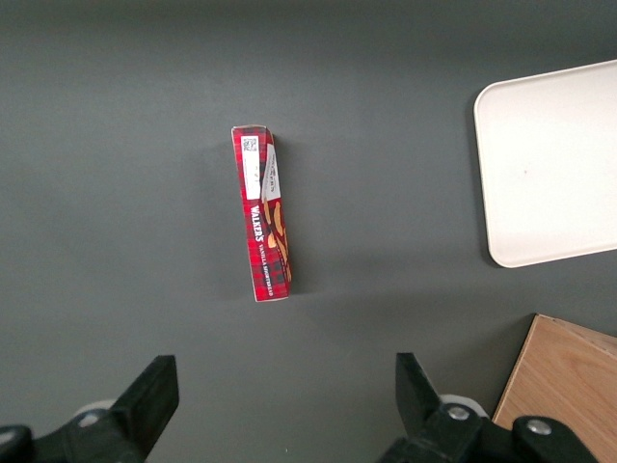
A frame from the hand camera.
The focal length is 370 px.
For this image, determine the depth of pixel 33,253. 55.3 cm from the camera.
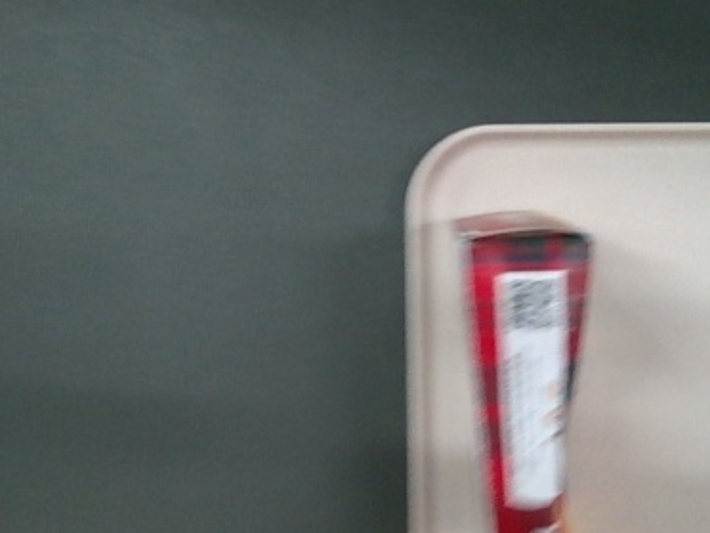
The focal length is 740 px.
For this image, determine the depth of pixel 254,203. 33.5 cm from the camera.
